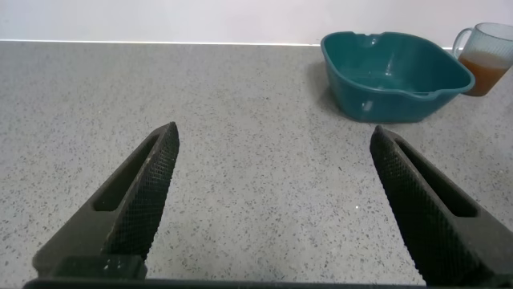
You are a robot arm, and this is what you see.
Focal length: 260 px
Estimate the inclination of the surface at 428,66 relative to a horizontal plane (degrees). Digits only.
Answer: 74
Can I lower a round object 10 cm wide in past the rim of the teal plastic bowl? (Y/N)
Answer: Y.
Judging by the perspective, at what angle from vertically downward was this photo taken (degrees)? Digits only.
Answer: 45
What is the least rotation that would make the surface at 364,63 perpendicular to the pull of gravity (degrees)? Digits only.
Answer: 66
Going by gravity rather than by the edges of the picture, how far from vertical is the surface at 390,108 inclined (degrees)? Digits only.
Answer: 19
